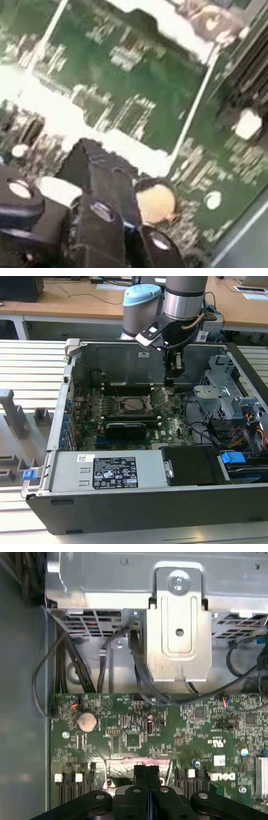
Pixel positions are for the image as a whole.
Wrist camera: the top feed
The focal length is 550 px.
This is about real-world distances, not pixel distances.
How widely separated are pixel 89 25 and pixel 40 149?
58 millimetres

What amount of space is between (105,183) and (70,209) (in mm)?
23

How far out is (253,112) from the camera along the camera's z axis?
0.744ft

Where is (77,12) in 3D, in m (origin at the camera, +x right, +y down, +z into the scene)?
(-0.023, -0.047, 0.220)

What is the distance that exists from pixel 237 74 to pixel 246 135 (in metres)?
0.025

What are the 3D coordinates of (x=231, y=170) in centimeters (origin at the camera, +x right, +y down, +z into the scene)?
(4.3, 1.7, 25.2)

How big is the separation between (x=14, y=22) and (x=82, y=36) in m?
0.028

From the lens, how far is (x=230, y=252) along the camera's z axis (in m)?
0.257

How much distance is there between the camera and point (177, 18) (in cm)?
21.4

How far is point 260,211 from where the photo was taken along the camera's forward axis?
0.828 feet

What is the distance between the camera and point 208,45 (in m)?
0.220

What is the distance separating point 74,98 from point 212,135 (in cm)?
6.2

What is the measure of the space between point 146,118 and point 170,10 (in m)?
0.047

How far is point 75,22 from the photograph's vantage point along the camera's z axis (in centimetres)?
22.1

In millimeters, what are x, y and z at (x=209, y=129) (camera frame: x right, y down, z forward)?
(32, -1, 243)

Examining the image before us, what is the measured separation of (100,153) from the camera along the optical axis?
16.0 cm

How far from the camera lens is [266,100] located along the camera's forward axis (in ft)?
0.770

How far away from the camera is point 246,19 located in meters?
0.223
